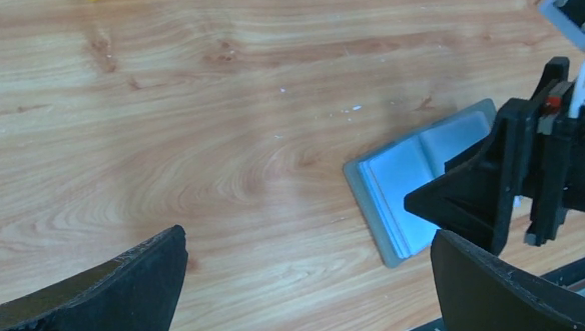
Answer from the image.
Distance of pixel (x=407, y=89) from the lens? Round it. 41 cm
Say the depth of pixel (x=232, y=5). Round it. 36 cm
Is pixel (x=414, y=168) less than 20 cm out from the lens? Nope
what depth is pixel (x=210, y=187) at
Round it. 34 cm
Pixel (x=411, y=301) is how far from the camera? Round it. 39 cm
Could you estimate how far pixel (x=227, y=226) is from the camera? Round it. 35 cm
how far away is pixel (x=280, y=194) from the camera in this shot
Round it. 36 cm
